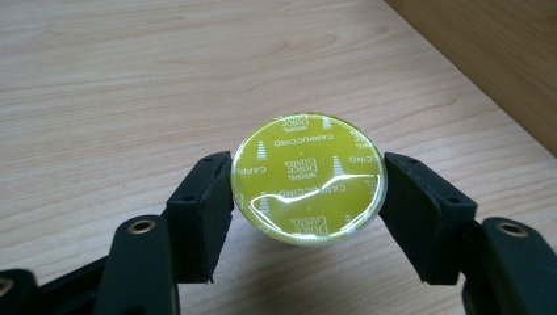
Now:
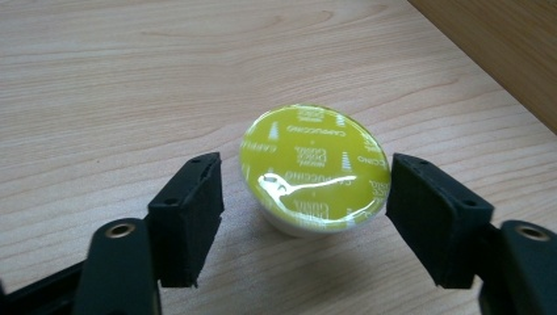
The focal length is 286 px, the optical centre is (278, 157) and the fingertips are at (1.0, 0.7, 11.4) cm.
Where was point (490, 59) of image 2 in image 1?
[487, 80]
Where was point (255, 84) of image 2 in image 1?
[264, 109]
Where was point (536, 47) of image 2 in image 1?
[528, 71]
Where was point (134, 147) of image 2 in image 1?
[155, 172]
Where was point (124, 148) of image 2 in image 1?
[146, 173]
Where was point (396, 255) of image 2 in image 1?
[397, 271]
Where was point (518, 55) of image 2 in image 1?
[512, 78]
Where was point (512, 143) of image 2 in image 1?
[509, 162]
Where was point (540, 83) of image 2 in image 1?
[533, 104]
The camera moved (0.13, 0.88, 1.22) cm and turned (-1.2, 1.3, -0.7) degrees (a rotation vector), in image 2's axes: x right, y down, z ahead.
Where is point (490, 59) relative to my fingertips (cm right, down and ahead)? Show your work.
Same point in image 1: (487, 80)
Lens distortion: small
Corrected for the turn = (487, 80) rotated by (1.2, -1.3, 0.7) degrees = (479, 77)
Shift in y = 77 - 59 = 18 px
Pixels from centre = 77 - 157 = -80 px
Depth = (focal length · move down - pixels from centre · move ahead) / shift = (286 · 0.88 - (-80) · 1.22) / 18 = (251.68 - (-97.6)) / 18 = 349.28 / 18 = 19.4 cm
Right of the camera = (x - centre x) · depth / focal length = (490 - 278) · 19.4 / 286 = 14.4 cm
Down from the camera = (y - centre y) · depth / focal length = (59 - 157) · 19.4 / 286 = -6.6 cm
From the fingertips = (right, down, depth) - fingertips = (14.4, -6.6, 19.4) - (1.0, 0.7, 11.4) = (13.4, -7.3, 8.0) cm
Would closing now pinch that exact spot? no
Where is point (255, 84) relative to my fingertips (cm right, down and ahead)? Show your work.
Same point in image 1: (264, 109)
Lens distortion: small
Corrected for the turn = (264, 109) rotated by (1.2, -1.3, 0.7) degrees = (258, 103)
Shift in y = 103 - 84 = 19 px
Pixels from centre = 103 - 157 = -54 px
Depth = (focal length · move down - pixels from centre · move ahead) / shift = (286 · 0.88 - (-54) · 1.22) / 19 = (251.68 - (-65.88)) / 19 = 317.56 / 19 = 16.7 cm
Right of the camera = (x - centre x) · depth / focal length = (255 - 278) · 16.7 / 286 = -1.3 cm
Down from the camera = (y - centre y) · depth / focal length = (84 - 157) · 16.7 / 286 = -4.3 cm
From the fingertips = (right, down, depth) - fingertips = (-1.3, -4.3, 16.7) - (1.0, 0.7, 11.4) = (-2.3, -5.0, 5.3) cm
Would closing now pinch that exact spot? no
